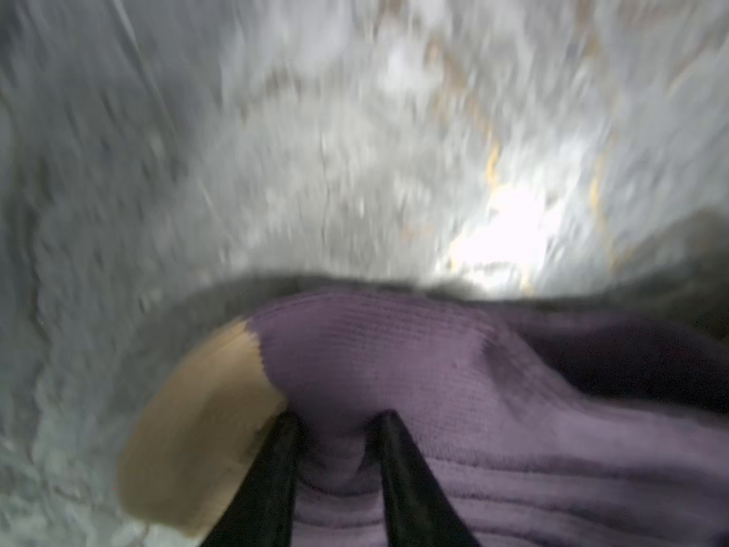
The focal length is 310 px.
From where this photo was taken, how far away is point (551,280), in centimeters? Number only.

9

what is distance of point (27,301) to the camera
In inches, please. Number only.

3

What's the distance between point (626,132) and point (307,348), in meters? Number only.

0.09

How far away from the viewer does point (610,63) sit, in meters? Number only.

0.07

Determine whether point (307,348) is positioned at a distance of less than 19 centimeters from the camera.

Yes

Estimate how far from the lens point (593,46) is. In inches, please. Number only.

3

